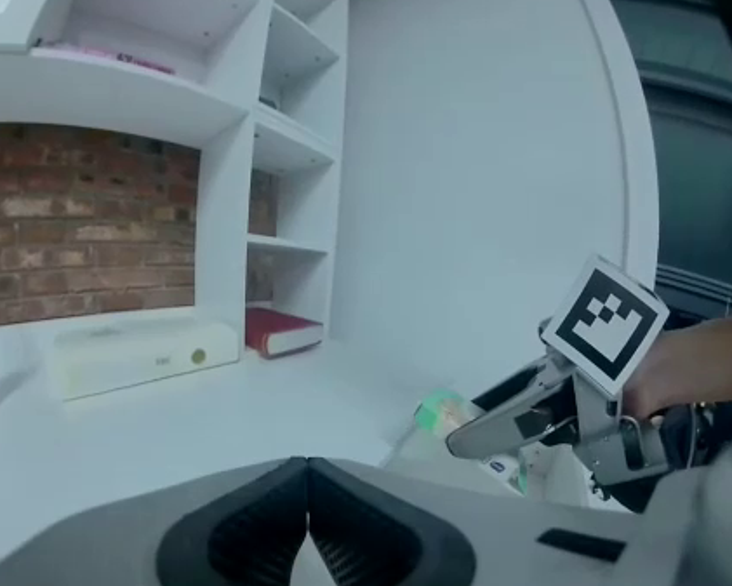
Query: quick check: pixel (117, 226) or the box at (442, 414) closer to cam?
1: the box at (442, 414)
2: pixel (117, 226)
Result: 1: the box at (442, 414)
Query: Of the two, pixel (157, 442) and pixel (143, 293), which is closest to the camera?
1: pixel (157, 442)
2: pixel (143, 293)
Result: 1: pixel (157, 442)
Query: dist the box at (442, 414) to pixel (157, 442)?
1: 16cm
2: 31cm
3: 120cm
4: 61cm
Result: 2: 31cm
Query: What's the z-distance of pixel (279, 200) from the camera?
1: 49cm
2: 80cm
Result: 2: 80cm
